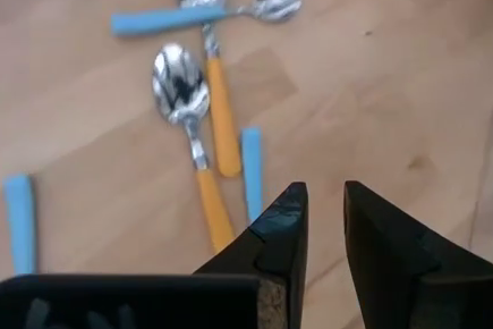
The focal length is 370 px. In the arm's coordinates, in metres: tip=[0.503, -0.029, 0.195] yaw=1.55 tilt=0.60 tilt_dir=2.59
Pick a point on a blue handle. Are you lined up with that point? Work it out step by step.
Blue handle: at (252, 133)
Going straight down, the gripper lands at: (220, 197)
Error right in the image: about 0.023 m
Error up in the image: about 0.050 m
Image right, in the arm's axes = (cos(yaw), sin(yaw)) = (cos(1.55), sin(1.55)) = (0.021, 1.000)
Image up, in the arm's axes = (-sin(yaw), cos(yaw)) = (-1.000, 0.021)
Move = error right * image right + error up * image up = 0.023 * (0.021, 1.000) + 0.050 * (-1.000, 0.021) = (-0.050, 0.024) m
New position = tip + move = (0.503, -0.029) + (-0.050, 0.024) = (0.453, -0.005) m
Distance to move = sqrt((-0.050)^2 + 0.024^2) = 0.055 m
Lined up (within 0.02 m)? 0.055 >= 0.02, so no
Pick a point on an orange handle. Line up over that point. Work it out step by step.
Orange handle: at (221, 110)
Going straight down, the gripper lands at: (220, 197)
Error right in the image: about -0.001 m
Error up in the image: about 0.068 m
Image right, in the arm's axes = (cos(yaw), sin(yaw)) = (cos(1.55), sin(1.55)) = (0.021, 1.000)
Image up, in the arm's axes = (-sin(yaw), cos(yaw)) = (-1.000, 0.021)
Move = error right * image right + error up * image up = -0.001 * (0.021, 1.000) + 0.068 * (-1.000, 0.021) = (-0.068, 0.000) m
New position = tip + move = (0.503, -0.029) + (-0.068, 0.000) = (0.435, -0.029) m
Distance to move = sqrt((-0.068)^2 + 0.000^2) = 0.068 m
Lined up before the move (within 0.02 m)? 0.068 >= 0.02, so no
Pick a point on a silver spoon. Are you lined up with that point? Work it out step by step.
Silver spoon: at (181, 93)
Going straight down, the gripper lands at: (220, 197)
Error right in the image: about -0.033 m
Error up in the image: about 0.077 m
Image right, in the arm's axes = (cos(yaw), sin(yaw)) = (cos(1.55), sin(1.55)) = (0.021, 1.000)
Image up, in the arm's axes = (-sin(yaw), cos(yaw)) = (-1.000, 0.021)
Move = error right * image right + error up * image up = -0.033 * (0.021, 1.000) + 0.077 * (-1.000, 0.021) = (-0.078, -0.031) m
New position = tip + move = (0.503, -0.029) + (-0.078, -0.031) = (0.425, -0.060) m
Distance to move = sqrt((-0.078)^2 + (-0.031)^2) = 0.084 m
Lined up (within 0.02 m)? 0.084 >= 0.02, so no
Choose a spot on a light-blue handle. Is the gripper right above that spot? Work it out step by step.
Light-blue handle: at (145, 23)
Going straight down, the gripper lands at: (220, 197)
Error right in the image: about -0.063 m
Error up in the image: about 0.133 m
Image right, in the arm's axes = (cos(yaw), sin(yaw)) = (cos(1.55), sin(1.55)) = (0.021, 1.000)
Image up, in the arm's axes = (-sin(yaw), cos(yaw)) = (-1.000, 0.021)
Move = error right * image right + error up * image up = -0.063 * (0.021, 1.000) + 0.133 * (-1.000, 0.021) = (-0.134, -0.060) m
New position = tip + move = (0.503, -0.029) + (-0.134, -0.060) = (0.369, -0.089) m
Distance to move = sqrt((-0.134)^2 + (-0.060)^2) = 0.147 m
Lined up (within 0.02 m)? 0.147 >= 0.02, so no
